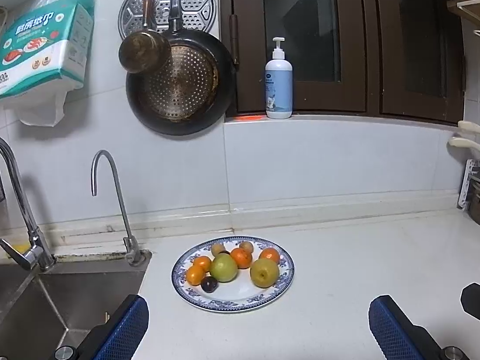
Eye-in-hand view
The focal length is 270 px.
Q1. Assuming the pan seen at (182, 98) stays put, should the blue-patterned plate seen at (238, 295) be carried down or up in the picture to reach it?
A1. Up.

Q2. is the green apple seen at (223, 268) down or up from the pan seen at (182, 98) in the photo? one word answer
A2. Down.

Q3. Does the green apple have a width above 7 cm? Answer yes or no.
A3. No.

